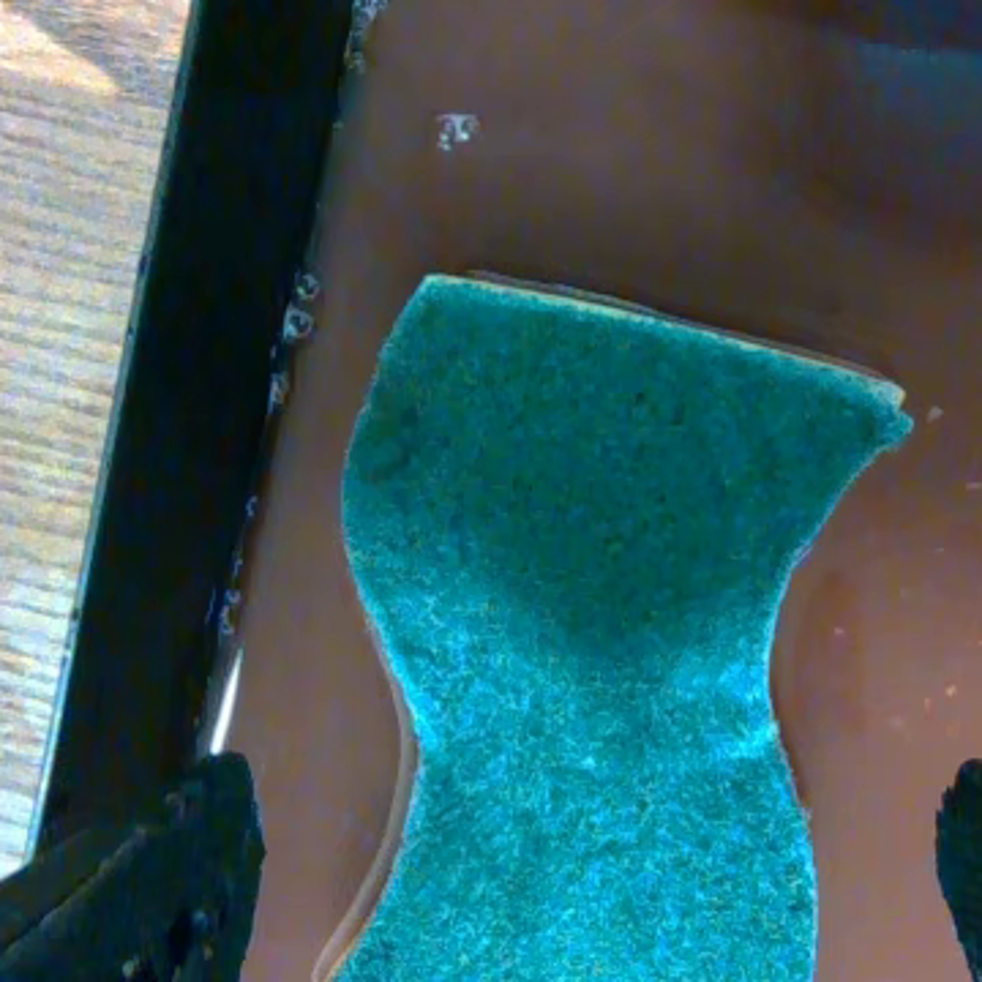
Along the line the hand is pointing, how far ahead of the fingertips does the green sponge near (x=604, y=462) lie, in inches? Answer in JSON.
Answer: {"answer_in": 1.5}
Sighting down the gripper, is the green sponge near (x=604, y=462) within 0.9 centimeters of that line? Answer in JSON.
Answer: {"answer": false}
